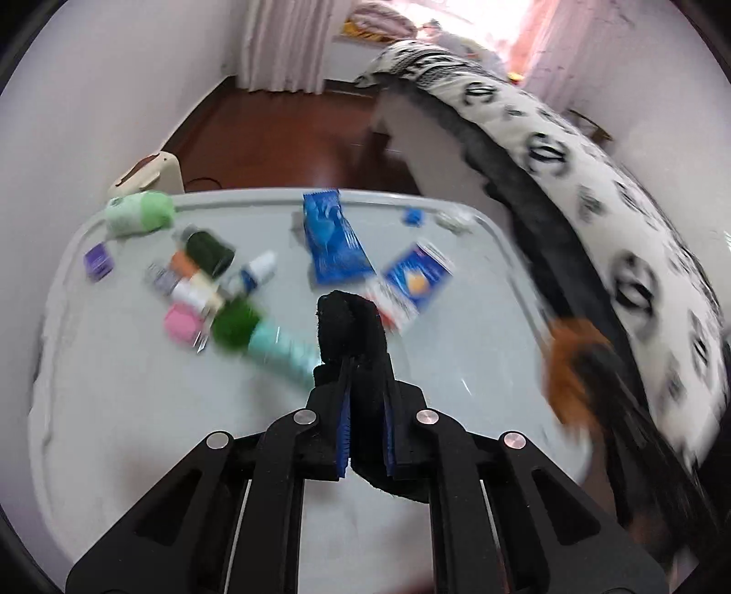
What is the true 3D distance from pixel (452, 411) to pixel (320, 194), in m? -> 0.268 meters
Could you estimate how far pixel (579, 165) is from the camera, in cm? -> 33.6 centimeters
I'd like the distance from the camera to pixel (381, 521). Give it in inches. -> 6.8 inches
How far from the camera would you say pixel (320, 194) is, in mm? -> 300 millimeters
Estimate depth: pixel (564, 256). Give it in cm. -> 34.0 centimeters
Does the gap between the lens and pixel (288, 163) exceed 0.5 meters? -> yes
